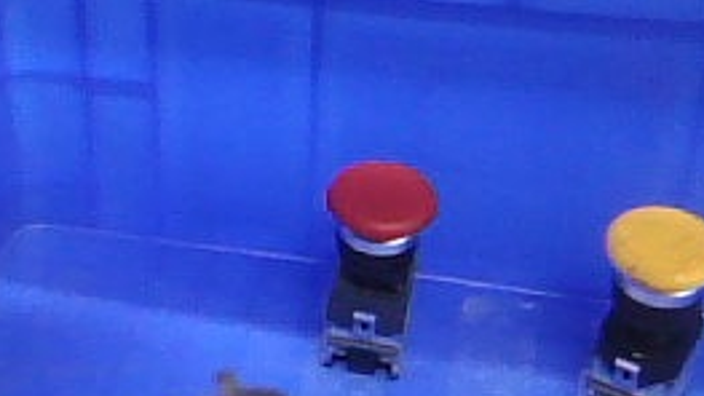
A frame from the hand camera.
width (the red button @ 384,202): 4 cm
